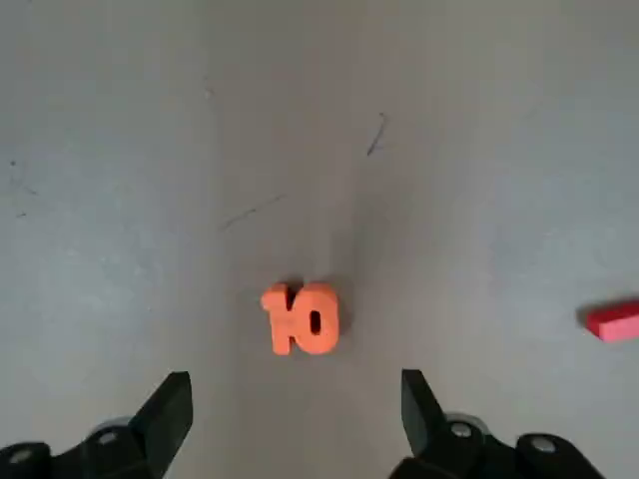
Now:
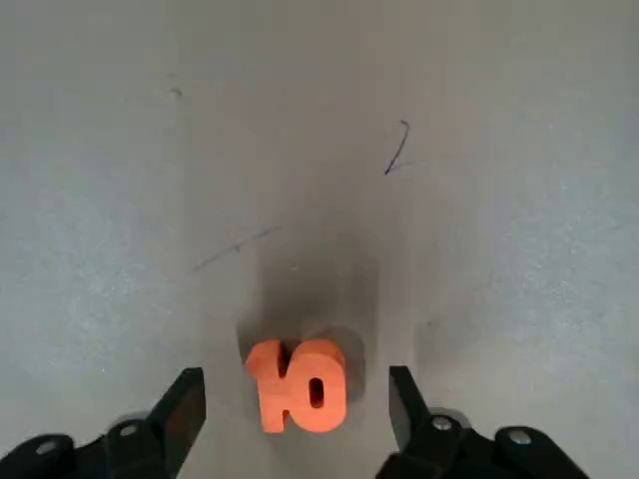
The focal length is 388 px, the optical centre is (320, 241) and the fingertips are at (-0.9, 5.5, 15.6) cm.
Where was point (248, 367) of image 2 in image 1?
[262, 302]
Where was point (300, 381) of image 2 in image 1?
[302, 314]
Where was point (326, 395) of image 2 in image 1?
[323, 324]
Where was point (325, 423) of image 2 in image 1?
[322, 346]
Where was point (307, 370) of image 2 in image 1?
[308, 305]
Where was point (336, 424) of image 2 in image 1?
[331, 347]
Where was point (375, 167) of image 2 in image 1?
[360, 149]
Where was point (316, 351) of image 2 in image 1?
[314, 291]
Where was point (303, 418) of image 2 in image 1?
[304, 343]
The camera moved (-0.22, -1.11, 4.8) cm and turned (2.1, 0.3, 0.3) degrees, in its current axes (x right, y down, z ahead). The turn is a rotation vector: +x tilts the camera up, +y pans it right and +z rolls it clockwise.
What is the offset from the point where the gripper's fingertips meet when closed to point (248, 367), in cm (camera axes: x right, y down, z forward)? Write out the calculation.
In image 1: (262, 302)
Lens distortion: small
Corrected for the turn = (262, 302) rotated by (-2.1, -0.3, -0.3) degrees = (260, 317)
Disparity in y = 317 − 367 = -50 px
Pixels from centre = 317 − 241 = 76 px
Depth = (focal length × move down − pixels from centre × move ahead) / disparity = (388 × (-1.11) − 76 × 4.8) / (-50) = (-430.68 − 364.8) / (-50) = -795.48 / (-50) = 15.9 cm
Right of the camera = (x − centre x) × depth / focal length = (248 − 320) × 15.9 / 388 = -3.0 cm
Down from the camera = (y − centre y) × depth / focal length = (367 − 241) × 15.9 / 388 = 5.2 cm
Offset = (right, down, depth) − fingertips = (-3.0, 5.2, 15.9) − (-0.9, 5.5, 15.6) = (-2.1, -0.3, 0.3) cm
Between the fingers? maybe
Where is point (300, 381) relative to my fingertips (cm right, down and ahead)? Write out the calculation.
In image 1: (302, 314)
Lens distortion: small
Corrected for the turn = (302, 314) rotated by (-2.1, -0.3, -0.3) degrees = (300, 329)
Disparity in y = 329 − 381 = -52 px
Pixels from centre = 329 − 241 = 88 px
Depth = (focal length × move down − pixels from centre × move ahead) / disparity = (388 × (-1.11) − 88 × 4.8) / (-52) = (-430.68 − 422.4) / (-52) = -853.08 / (-52) = 16.4 cm
Right of the camera = (x − centre x) × depth / focal length = (300 − 320) × 16.4 / 388 = -0.8 cm
Down from the camera = (y − centre y) × depth / focal length = (381 − 241) × 16.4 / 388 = 5.9 cm
Offset = (right, down, depth) − fingertips = (-0.8, 5.9, 16.4) − (-0.9, 5.5, 15.6) = (0.1, 0.4, 0.8) cm
Between the fingers? maybe
